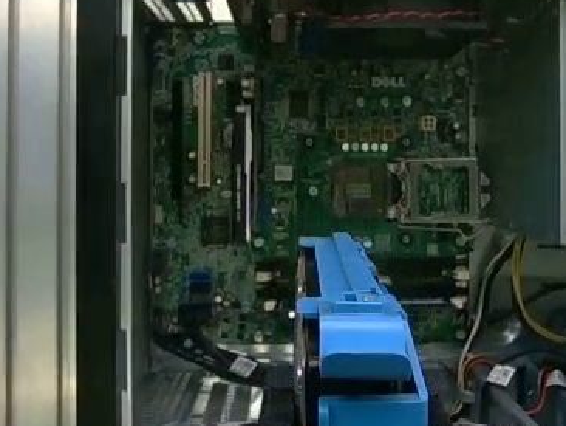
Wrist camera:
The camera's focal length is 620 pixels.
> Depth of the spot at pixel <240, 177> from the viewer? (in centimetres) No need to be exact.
40 cm.
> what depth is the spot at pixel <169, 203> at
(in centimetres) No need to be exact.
47 cm.
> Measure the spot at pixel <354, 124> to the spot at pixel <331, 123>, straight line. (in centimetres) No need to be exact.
2 cm.
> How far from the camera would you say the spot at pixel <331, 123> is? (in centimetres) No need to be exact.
47 cm.
